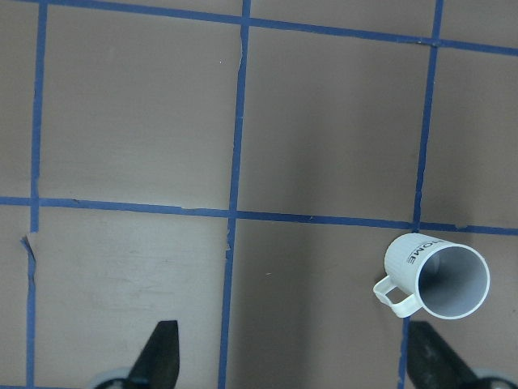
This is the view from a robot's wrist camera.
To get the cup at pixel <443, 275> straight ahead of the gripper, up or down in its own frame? down
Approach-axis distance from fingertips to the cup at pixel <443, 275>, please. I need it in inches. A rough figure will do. 12 in
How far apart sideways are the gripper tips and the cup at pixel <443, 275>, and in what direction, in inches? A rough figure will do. 8 in right
